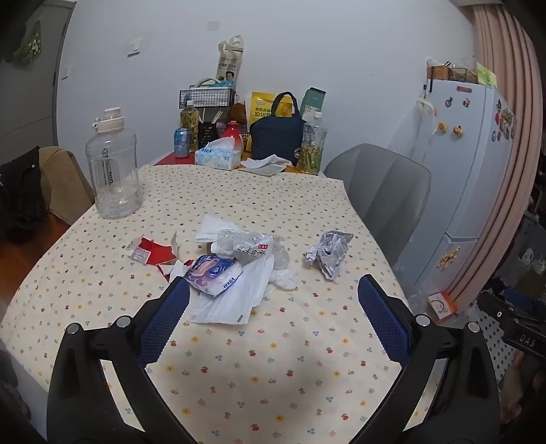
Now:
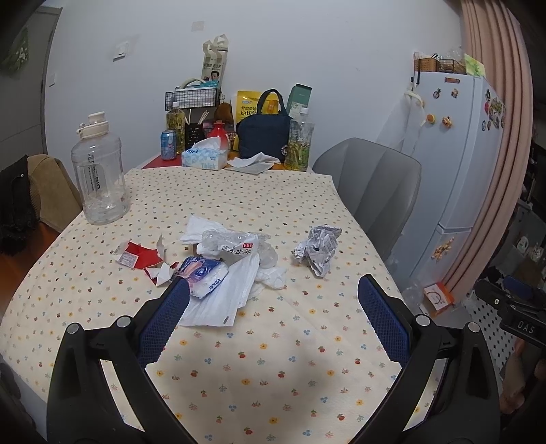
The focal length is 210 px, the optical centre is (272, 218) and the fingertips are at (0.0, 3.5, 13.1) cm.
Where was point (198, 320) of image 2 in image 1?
[211, 318]
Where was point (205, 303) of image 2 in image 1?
[219, 301]
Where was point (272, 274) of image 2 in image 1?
[284, 275]
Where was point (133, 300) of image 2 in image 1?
[145, 295]
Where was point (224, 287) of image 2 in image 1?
[238, 286]
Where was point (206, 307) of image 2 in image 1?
[219, 305]
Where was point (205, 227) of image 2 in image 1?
[220, 227]
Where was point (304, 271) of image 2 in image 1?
[314, 273]
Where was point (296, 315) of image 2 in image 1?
[306, 316]
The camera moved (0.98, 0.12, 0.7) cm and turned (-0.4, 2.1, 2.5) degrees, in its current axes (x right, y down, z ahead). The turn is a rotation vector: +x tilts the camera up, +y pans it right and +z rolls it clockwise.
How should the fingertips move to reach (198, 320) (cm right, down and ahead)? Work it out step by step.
In image 1: (211, 318)
Lens distortion: too large to triangulate
Estimated depth ~ 19.8 cm
Right of the camera ~ -8.1 cm
Down from the camera ~ 11.0 cm
Offset = (right, down, depth) - fingertips = (-8.1, 11.0, 19.8) - (0.0, 3.5, 13.1) = (-8.1, 7.5, 6.7) cm
Between the fingers? no
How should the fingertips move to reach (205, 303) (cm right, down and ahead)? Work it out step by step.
In image 1: (219, 301)
Lens distortion: too large to triangulate
Estimated depth ~ 21.3 cm
Right of the camera ~ -7.5 cm
Down from the camera ~ 9.5 cm
Offset = (right, down, depth) - fingertips = (-7.5, 9.5, 21.3) - (0.0, 3.5, 13.1) = (-7.5, 6.0, 8.2) cm
Between the fingers? no
